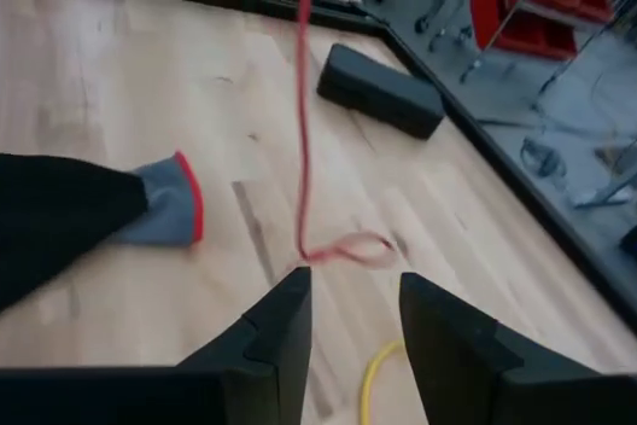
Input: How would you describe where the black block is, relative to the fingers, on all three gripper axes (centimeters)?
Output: right 6.1, up 3.8, forward 39.1
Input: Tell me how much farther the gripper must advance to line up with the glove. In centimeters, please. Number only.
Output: 12.2
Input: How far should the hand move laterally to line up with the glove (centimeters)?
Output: left 17.6
